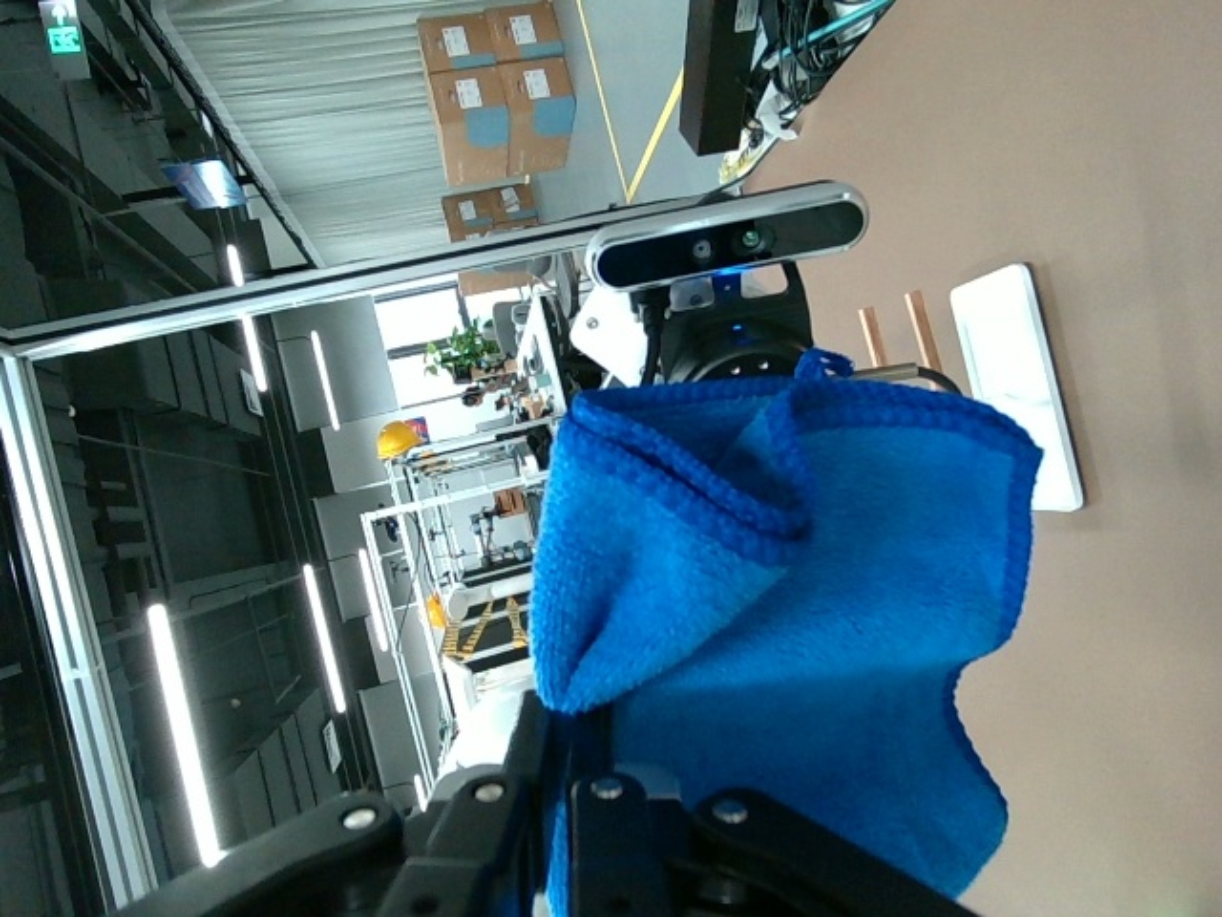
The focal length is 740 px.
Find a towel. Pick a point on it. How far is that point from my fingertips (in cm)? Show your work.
Where the fingertips would meet: at (567, 730), depth ~ 16.4 cm
Towel: at (802, 612), depth ~ 14.1 cm
Forward = object depth - fingertip depth = 14.1 - 16.4 = -2.3 cm
Right of the fingertips ~ 4.7 cm
Down from the fingertips ~ -3.1 cm
Total distance = sqrt(forward**2 + right**2 + down**2) = sqrt((-2.3)**2 + 4.7**2 + (-3.1)**2) = 6.1 cm
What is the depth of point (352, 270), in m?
1.152
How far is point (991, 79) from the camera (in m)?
0.684
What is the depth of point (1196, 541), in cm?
59.6
